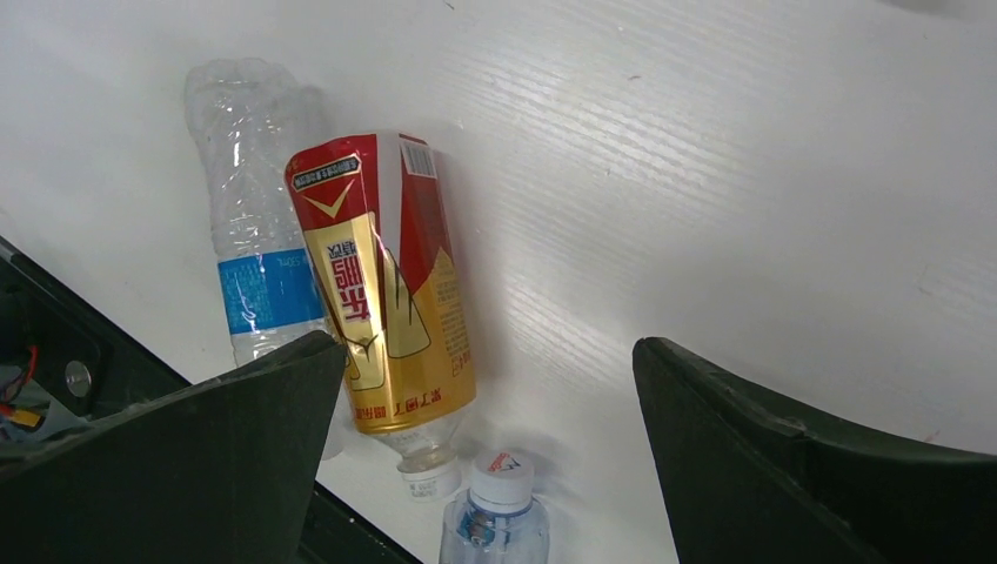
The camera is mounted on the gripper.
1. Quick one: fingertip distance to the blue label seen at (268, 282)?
approximately 0.158 m
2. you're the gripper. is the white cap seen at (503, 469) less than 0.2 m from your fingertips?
yes
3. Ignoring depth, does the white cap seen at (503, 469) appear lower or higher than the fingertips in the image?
lower
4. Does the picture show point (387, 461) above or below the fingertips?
below
